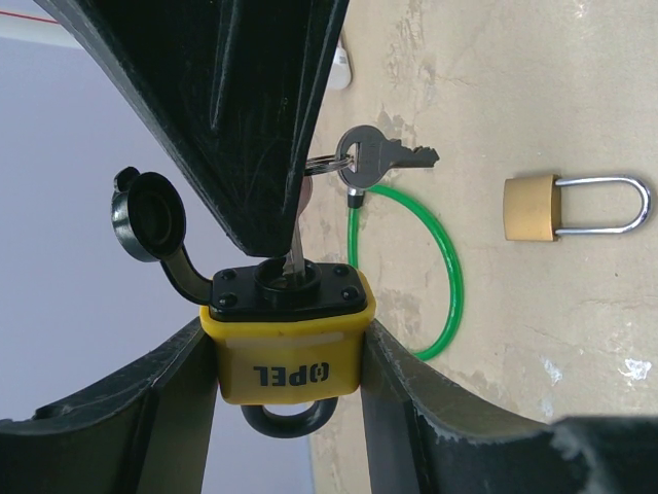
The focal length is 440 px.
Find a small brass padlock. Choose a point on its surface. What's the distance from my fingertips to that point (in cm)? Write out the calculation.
Where the fingertips would meet: at (290, 323), depth: about 14.8 cm
Small brass padlock: at (533, 195), depth: about 37.9 cm
Ahead = object depth - fingertip depth = 37.9 - 14.8 = 23.1 cm
Right of the fingertips: about 19.7 cm
Down from the fingertips: about -7.2 cm
Straight-line distance = sqrt(ahead^2 + right^2 + down^2) = sqrt(23.1^2 + 19.7^2 + (-7.2)^2) = 31.2 cm
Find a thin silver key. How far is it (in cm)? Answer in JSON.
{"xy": [381, 153], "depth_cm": 13.0}
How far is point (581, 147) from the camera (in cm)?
35.8
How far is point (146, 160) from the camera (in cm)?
69.0
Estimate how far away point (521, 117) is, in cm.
39.9
